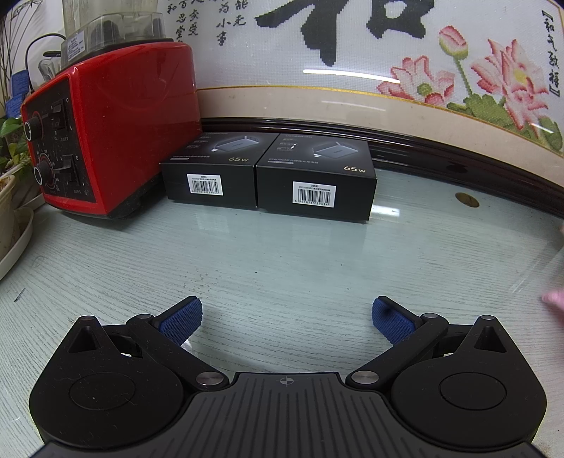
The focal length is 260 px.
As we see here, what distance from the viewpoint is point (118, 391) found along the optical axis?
1.76 inches

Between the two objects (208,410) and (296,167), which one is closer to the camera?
(208,410)

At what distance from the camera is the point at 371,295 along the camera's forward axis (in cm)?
17.1

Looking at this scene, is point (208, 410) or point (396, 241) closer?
point (208, 410)

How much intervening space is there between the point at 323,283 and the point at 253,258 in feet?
0.183

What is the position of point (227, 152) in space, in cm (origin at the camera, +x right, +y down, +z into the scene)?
(-5.9, -8.5, 24.4)

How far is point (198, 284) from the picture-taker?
17.8 cm

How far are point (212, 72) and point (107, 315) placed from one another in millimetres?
350

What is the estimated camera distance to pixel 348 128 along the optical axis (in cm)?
31.1

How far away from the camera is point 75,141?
156mm

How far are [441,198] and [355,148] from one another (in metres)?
0.127

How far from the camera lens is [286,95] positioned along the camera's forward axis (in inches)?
12.50

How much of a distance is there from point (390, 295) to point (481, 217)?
7.27 inches

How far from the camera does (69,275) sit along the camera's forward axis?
0.177 m

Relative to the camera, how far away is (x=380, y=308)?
0.135 metres

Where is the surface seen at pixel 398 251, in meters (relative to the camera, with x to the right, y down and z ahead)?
(0.092, 0.010, 0.205)

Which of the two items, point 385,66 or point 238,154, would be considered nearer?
point 238,154

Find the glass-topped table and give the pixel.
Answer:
(282, 254)
